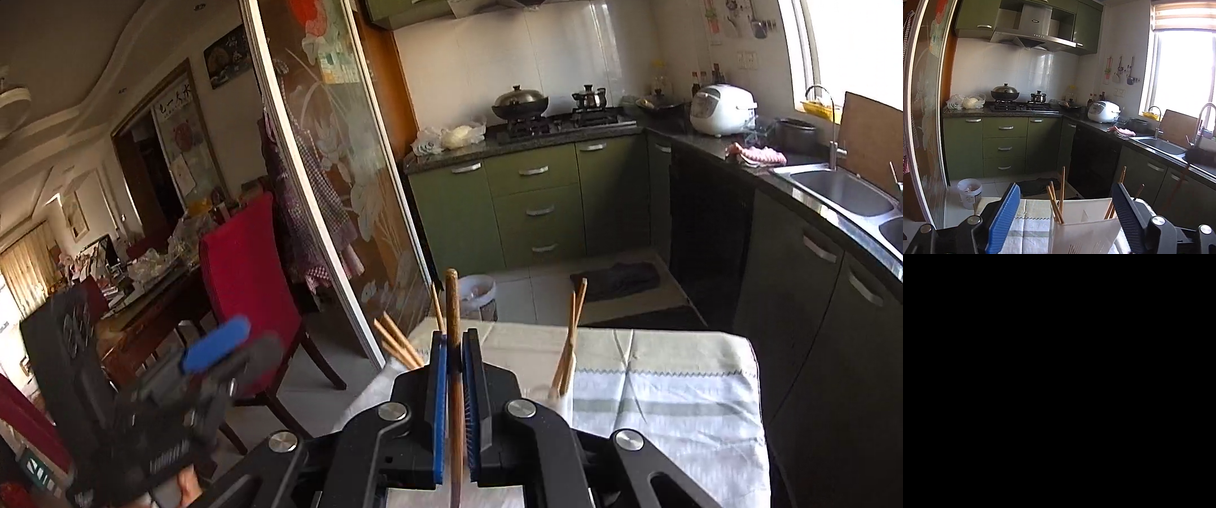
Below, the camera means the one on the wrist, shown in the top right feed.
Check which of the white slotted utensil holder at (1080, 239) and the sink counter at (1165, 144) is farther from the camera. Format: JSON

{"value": "sink counter"}

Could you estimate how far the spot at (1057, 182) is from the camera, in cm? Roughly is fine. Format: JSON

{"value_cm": 196}

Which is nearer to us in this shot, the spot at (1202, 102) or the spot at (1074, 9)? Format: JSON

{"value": "spot at (1202, 102)"}

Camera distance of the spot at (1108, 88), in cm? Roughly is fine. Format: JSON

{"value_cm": 206}

